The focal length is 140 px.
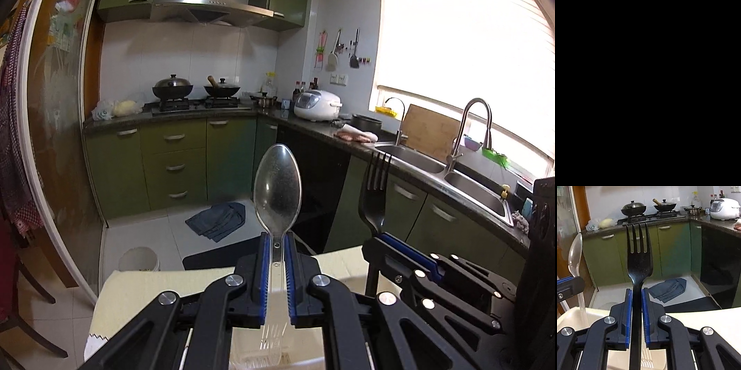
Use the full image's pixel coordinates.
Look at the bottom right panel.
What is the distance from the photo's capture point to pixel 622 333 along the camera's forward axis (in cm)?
7.6

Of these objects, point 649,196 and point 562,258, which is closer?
point 562,258

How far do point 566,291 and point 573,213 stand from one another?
1573mm

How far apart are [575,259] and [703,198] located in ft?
6.972

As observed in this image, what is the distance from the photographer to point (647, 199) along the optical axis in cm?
176.9

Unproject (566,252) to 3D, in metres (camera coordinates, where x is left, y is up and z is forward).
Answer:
(0.767, 0.219, 1.093)

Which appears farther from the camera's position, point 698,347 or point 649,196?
point 649,196

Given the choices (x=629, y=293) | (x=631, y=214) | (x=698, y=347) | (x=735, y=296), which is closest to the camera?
(x=698, y=347)

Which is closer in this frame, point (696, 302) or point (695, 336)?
point (695, 336)

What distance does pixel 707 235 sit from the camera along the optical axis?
1.160m

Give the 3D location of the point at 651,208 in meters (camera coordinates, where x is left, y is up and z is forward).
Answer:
(-0.057, 1.021, 1.830)

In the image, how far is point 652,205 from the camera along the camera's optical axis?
181.2 centimetres

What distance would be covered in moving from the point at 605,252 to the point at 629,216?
21.64 inches

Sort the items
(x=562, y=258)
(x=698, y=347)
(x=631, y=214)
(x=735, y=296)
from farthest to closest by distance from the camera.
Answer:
(x=631, y=214), (x=562, y=258), (x=735, y=296), (x=698, y=347)

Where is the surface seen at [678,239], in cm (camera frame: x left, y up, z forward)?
(-35.5, 45.0, 156.0)

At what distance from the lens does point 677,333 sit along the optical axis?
2.88 inches

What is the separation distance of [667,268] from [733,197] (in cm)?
125.5

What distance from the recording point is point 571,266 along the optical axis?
0.445ft

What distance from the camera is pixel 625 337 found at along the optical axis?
74 millimetres

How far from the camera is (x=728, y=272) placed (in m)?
0.961

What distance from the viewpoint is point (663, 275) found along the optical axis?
180.3 cm

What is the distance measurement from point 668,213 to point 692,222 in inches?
16.08

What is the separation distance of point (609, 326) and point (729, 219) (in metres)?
1.455
